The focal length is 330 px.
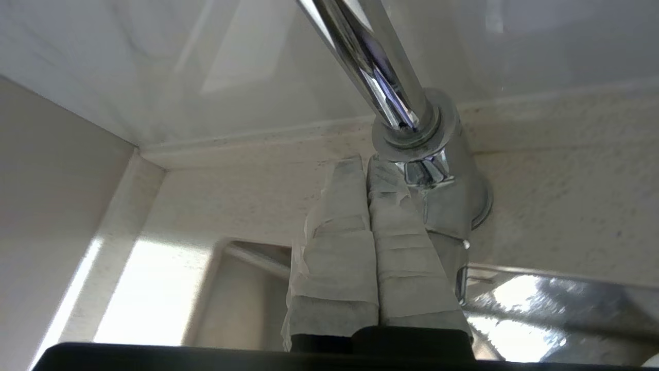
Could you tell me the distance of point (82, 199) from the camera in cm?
38.3

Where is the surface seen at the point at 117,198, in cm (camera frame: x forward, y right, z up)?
(40.7, -26.2, -1.4)

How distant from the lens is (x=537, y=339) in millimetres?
354

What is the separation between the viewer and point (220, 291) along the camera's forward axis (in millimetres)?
352

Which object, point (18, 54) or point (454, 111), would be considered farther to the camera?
point (18, 54)

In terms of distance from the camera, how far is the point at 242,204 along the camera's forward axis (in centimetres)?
34.7

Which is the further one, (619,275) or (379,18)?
(619,275)

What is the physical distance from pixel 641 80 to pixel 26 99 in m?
0.501

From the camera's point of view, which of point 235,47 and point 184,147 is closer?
point 235,47

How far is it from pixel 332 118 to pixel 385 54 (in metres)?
0.151

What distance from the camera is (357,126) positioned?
269mm

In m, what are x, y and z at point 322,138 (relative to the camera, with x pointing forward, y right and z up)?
(0.290, -0.007, 0.042)

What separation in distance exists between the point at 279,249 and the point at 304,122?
124 mm

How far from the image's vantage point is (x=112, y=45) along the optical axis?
24.5 cm

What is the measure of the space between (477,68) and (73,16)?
10.60 inches

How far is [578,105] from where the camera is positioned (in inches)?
7.74

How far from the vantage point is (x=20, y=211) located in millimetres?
342

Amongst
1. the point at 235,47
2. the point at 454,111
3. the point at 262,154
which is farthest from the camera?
the point at 262,154

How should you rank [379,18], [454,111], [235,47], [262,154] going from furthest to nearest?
[262,154] > [235,47] > [454,111] > [379,18]

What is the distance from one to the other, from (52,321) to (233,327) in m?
0.202

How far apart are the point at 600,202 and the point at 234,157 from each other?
0.315 m

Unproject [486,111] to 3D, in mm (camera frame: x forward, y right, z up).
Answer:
(218, 102, 50)

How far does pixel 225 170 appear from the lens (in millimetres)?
380
